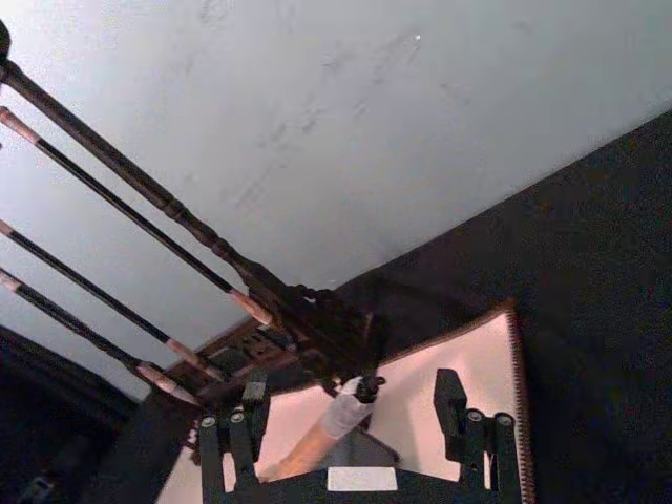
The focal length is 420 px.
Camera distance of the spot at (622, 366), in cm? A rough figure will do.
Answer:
Roughly 19 cm from the viewpoint.
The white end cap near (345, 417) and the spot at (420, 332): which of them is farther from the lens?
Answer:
It would be the spot at (420, 332).
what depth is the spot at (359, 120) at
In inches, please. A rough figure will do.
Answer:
14 in, roughly.
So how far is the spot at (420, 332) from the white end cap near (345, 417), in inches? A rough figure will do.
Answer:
About 7 in, straight-line.
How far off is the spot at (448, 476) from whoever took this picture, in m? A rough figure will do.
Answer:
Approximately 0.23 m.
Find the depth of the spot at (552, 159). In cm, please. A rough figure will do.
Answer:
The camera is 34 cm from the spot at (552, 159).
